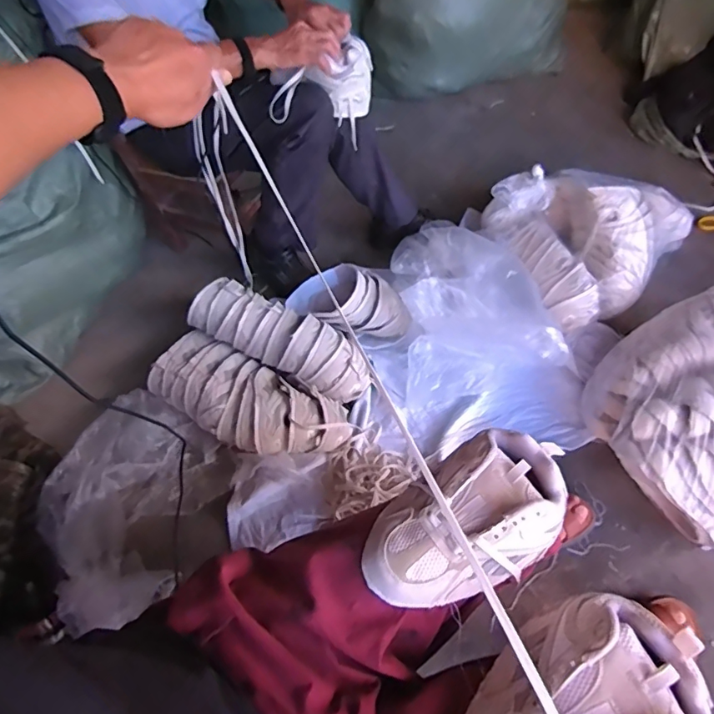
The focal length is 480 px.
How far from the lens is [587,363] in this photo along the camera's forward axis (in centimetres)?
112.2

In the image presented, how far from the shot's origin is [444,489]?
48.4 centimetres

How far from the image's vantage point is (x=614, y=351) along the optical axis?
1.066 metres

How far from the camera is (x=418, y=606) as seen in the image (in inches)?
18.00

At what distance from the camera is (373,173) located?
1099 mm

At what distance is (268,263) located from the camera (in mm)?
1228

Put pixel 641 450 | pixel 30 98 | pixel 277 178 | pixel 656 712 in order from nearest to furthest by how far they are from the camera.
pixel 30 98 < pixel 656 712 < pixel 641 450 < pixel 277 178

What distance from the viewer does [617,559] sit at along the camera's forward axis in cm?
88.8

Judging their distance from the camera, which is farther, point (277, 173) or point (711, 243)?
point (711, 243)

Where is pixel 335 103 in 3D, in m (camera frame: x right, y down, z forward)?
(-0.042, -0.498, 0.942)

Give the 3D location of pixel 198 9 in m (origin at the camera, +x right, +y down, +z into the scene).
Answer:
(-0.324, -0.707, 0.972)

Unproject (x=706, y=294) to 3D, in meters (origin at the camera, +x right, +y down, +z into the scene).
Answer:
(0.733, -0.131, 1.025)

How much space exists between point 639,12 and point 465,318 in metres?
1.431

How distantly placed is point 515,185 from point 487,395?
1.772 feet

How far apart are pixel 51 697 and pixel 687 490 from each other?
2.989ft

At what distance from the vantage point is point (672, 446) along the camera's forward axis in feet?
2.777

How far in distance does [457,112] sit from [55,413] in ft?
5.042

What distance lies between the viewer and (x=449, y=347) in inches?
40.90

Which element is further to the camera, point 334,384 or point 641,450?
point 334,384

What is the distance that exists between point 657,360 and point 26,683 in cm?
101.8

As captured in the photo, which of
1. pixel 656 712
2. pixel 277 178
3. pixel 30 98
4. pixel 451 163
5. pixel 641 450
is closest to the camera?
pixel 30 98

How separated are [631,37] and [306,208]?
1.452 metres
